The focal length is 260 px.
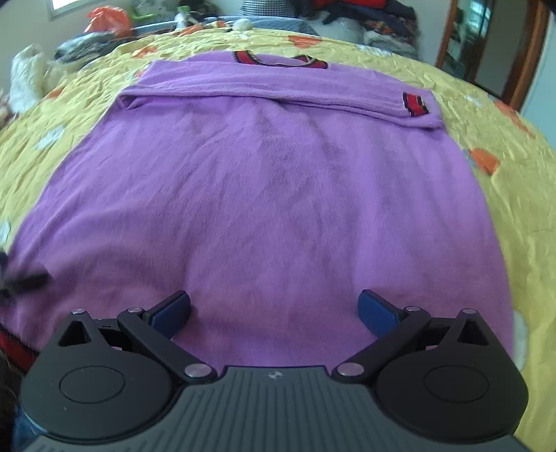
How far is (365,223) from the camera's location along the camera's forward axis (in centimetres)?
17.9

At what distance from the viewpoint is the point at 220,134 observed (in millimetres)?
245

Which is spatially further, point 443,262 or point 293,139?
point 293,139

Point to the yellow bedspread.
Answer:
(521, 216)

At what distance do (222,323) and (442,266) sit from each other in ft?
0.50

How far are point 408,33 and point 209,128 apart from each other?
209.2cm

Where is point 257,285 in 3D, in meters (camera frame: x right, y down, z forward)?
(-0.011, 0.031, 0.151)

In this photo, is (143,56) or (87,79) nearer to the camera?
(87,79)

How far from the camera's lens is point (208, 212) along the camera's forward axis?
0.603 feet

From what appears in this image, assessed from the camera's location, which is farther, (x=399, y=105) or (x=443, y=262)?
(x=399, y=105)

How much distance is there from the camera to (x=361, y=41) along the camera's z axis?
1.46m

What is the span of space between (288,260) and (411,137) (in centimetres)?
22.1

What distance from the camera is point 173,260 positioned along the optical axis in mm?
159

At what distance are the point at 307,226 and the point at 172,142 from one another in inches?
6.51

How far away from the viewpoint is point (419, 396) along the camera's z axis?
4.2cm

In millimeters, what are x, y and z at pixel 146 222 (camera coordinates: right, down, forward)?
(-95, -8, 177)

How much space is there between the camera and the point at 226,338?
0.13 metres

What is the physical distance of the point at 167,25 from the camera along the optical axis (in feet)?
2.96
